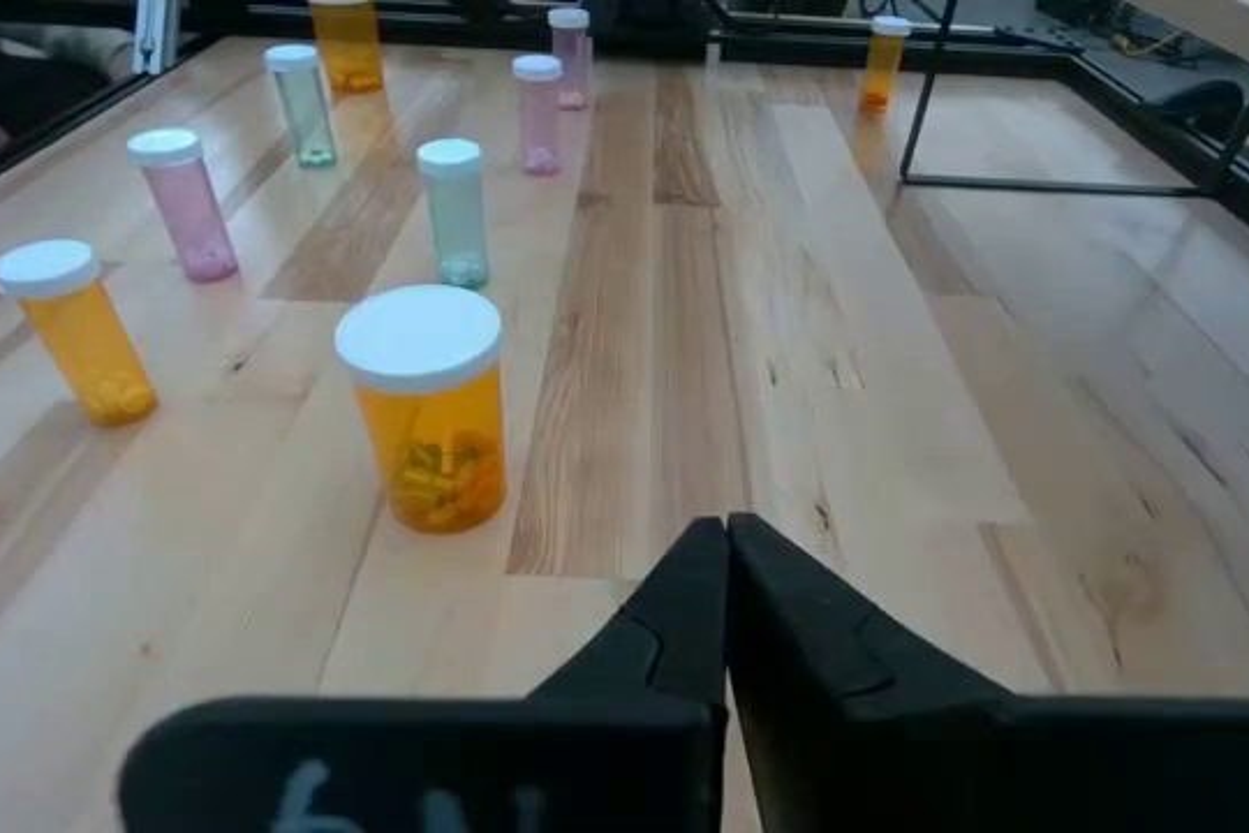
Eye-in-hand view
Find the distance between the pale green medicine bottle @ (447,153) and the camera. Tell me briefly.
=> Approximately 12.3 in.
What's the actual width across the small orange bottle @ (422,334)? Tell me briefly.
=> Probably around 1.5 in.
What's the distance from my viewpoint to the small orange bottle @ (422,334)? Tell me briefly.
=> 8.1 in, roughly.
